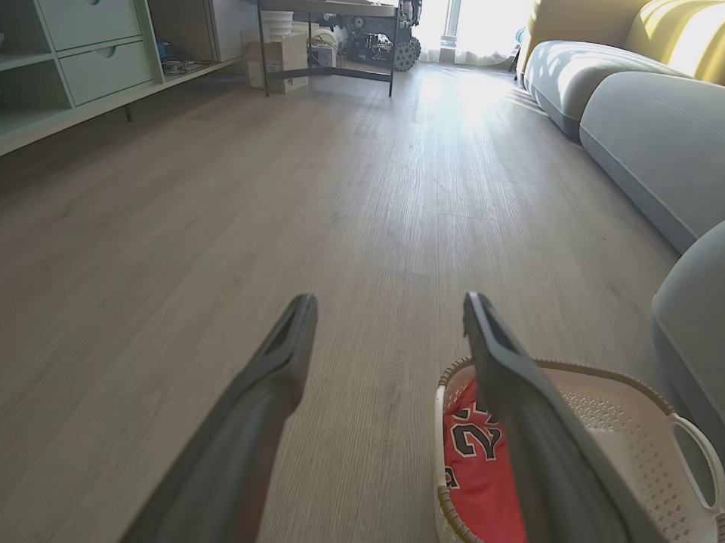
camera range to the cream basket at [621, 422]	46.9 centimeters
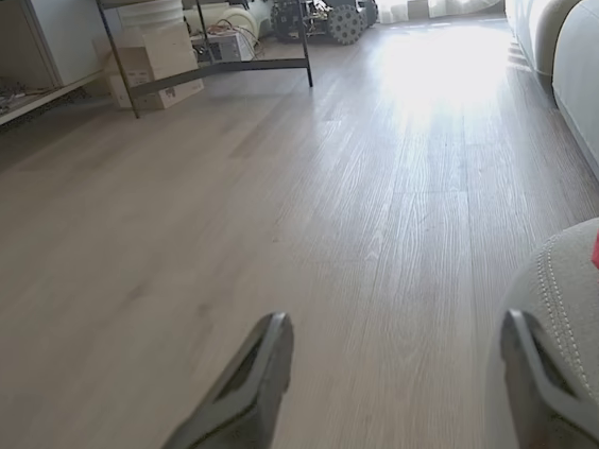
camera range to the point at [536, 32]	161.4 centimeters
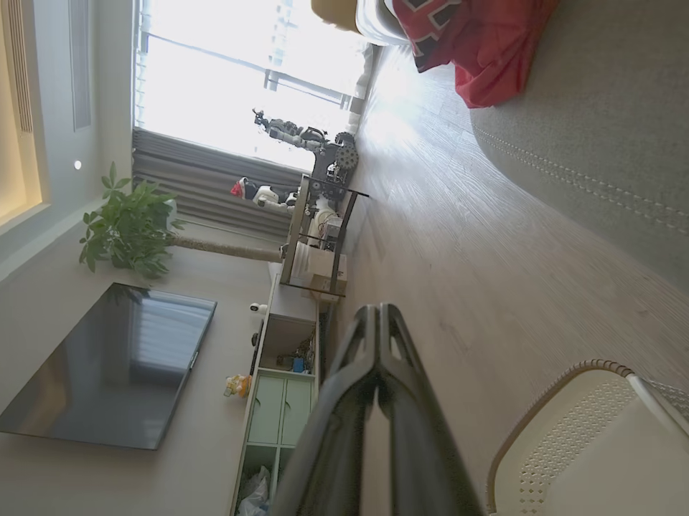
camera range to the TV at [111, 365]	227.8 centimeters
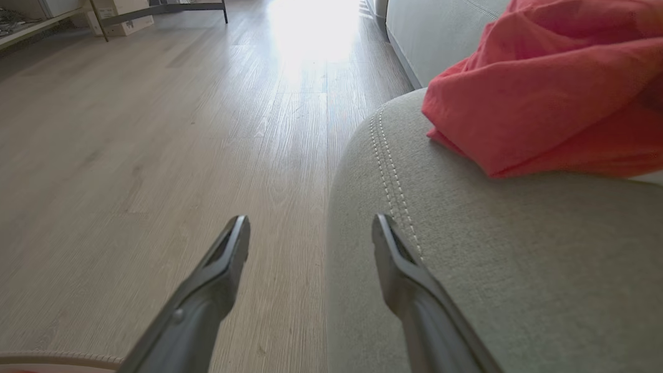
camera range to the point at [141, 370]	6.1 centimeters
